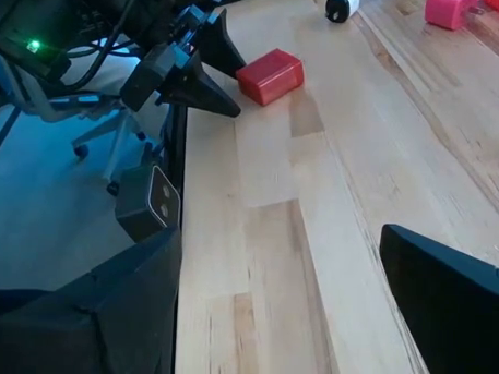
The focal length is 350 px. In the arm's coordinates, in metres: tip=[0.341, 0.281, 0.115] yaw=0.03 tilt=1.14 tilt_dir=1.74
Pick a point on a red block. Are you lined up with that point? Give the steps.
Red block: pixel (273, 75)
Going straight down, the gripper lands at: (338, 358)
Offset right in the image ≈ -0.020 m
Offset up in the image ≈ 0.260 m
Image right, in the arm's axes = (cos(yaw), sin(yaw)) = (cos(0.03), sin(0.03)) = (1.000, 0.030)
Image up, in the arm's axes = (-sin(yaw), cos(yaw)) = (-0.030, 1.000)
Move = offset right × image right + offset up × image up = -0.020 × (1.000, 0.030) + 0.260 × (-0.030, 1.000) = (-0.028, 0.259) m
New position = tip + move = (0.341, 0.281) + (-0.028, 0.259) = (0.313, 0.540) m
Length of the move = √((-0.028)² + 0.259²) = 0.261 m
Lined up (within 0.02 m)? 0.261 ≥ 0.02, so no
